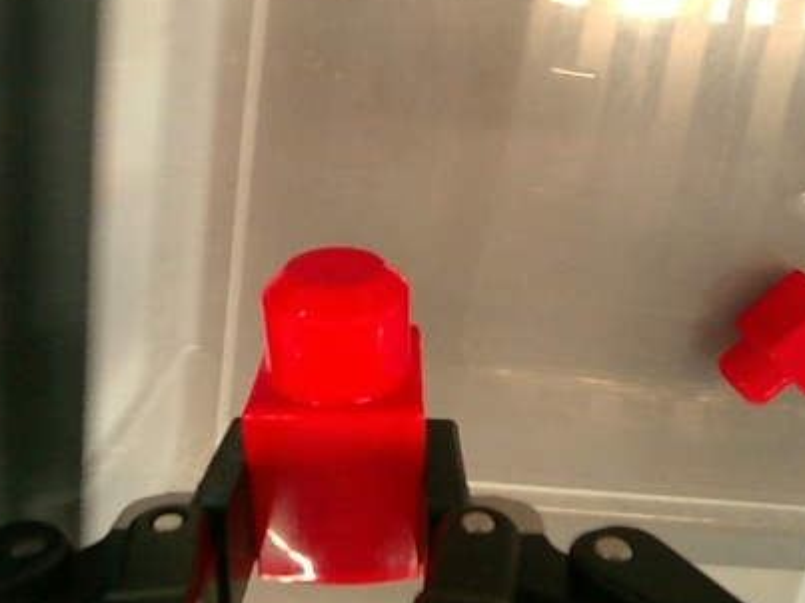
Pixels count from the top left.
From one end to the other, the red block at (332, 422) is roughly 58 mm.
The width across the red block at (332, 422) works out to 29 mm.
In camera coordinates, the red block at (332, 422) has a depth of 124 mm.
